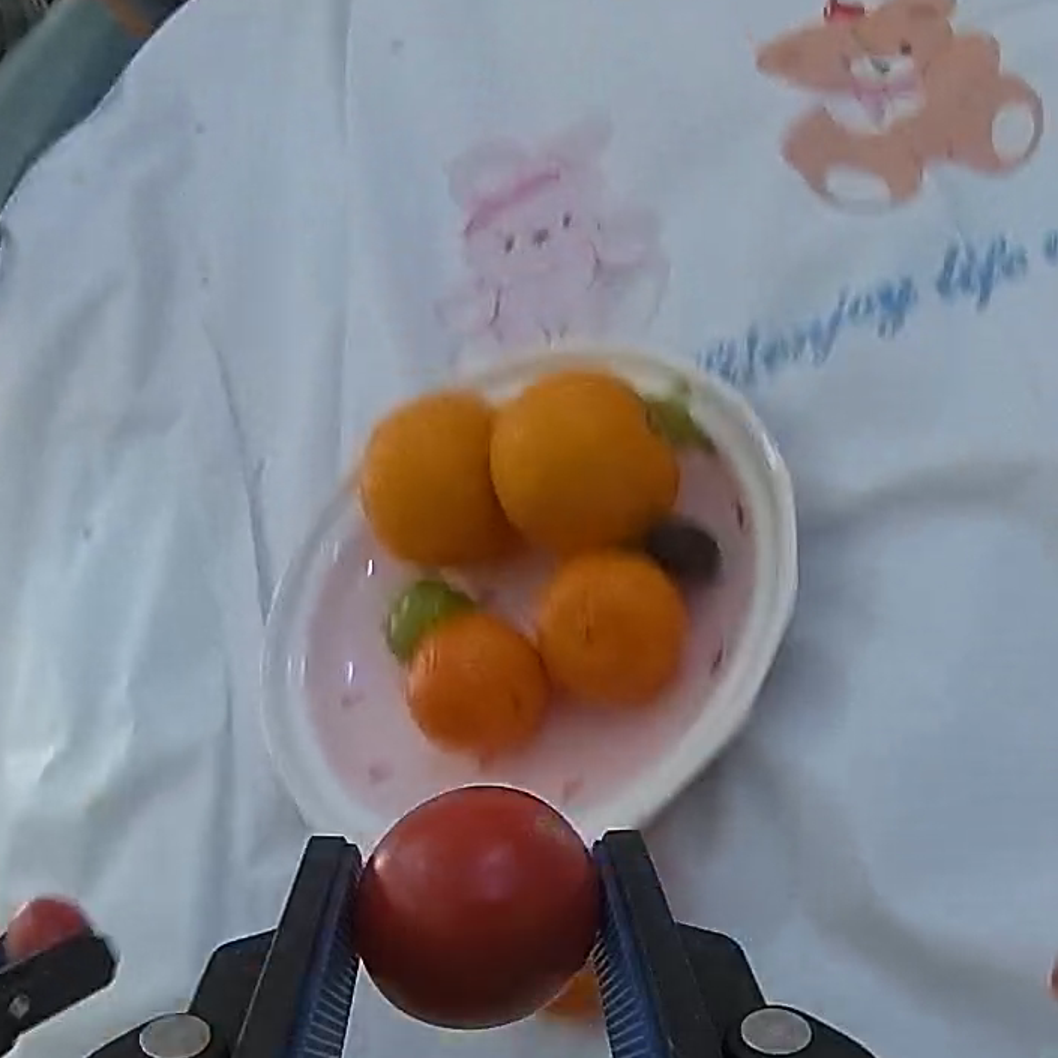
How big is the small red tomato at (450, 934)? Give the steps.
Actual size ≈ 3.1 cm
Edges: (388, 997), (564, 821)
Apparent size = √((564 - 388)² + (997 - 821)²) = 249 px
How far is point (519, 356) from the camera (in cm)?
34.4
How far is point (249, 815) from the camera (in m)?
0.341
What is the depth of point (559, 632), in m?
0.272
